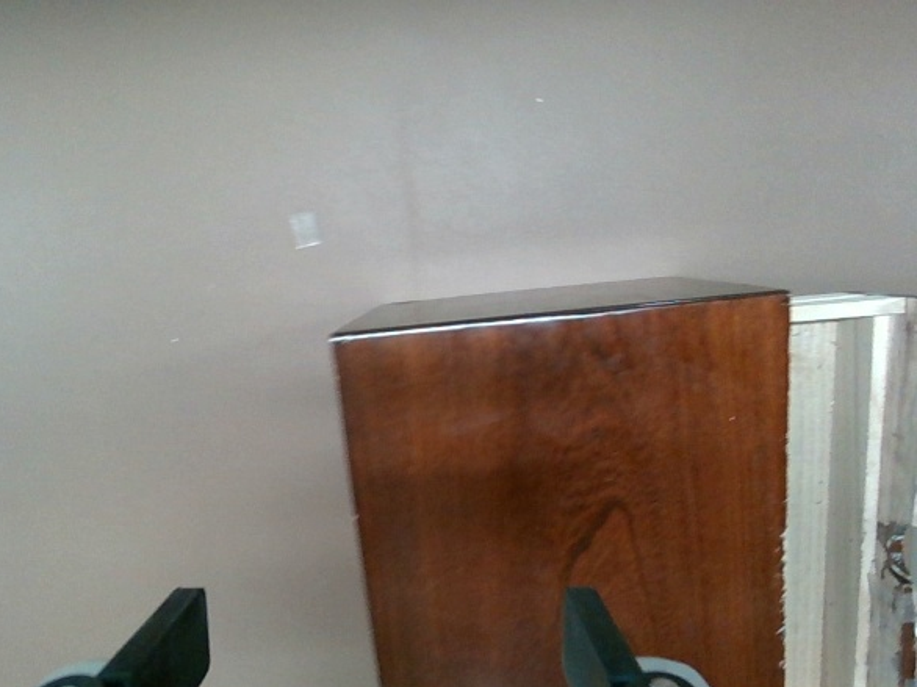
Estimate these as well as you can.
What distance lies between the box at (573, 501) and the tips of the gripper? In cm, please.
The gap is 22.0 cm.

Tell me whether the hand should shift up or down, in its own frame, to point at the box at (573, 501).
It's down in the gripper's frame.

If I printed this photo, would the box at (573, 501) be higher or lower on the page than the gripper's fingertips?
In the photo, the box at (573, 501) appears higher than the gripper's fingertips.

